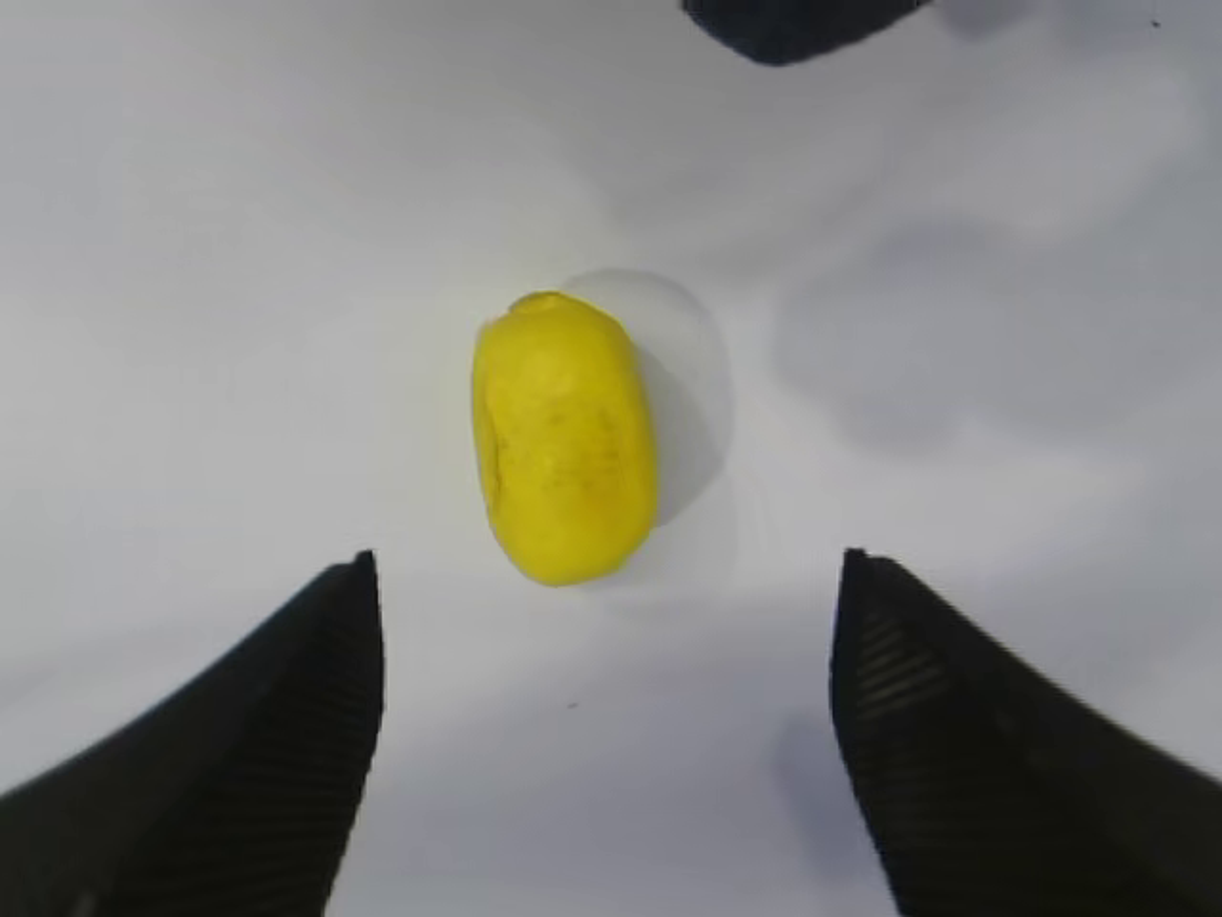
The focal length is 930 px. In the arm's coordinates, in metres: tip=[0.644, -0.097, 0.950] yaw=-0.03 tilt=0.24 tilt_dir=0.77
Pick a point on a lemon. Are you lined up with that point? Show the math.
Lemon: pixel (566, 442)
Spot straight below the gripper: (534, 445)
Error right in the picture ≈ 0.007 m
Error up in the picture ≈ 0.000 m
Picture right, in the arm's axes = (cos(yaw), sin(yaw)) = (cos(-0.03), sin(-0.03)) = (1.000, -0.030)
Picture up, in the arm's axes = (-sin(yaw), cos(yaw)) = (0.030, 1.000)
Move = error right × picture right + error up × picture up = 0.007 × (1.000, -0.030) + 0.000 × (0.030, 1.000) = (0.007, 0.000) m
Target = tip + move = (0.644, -0.097) + (0.007, 0.000) = (0.651, -0.097) m
Distance to move = √(0.007² + 0.000²) = 0.007 m
Lined up (within 0.02 m)? 0.007 < 0.02, so yes
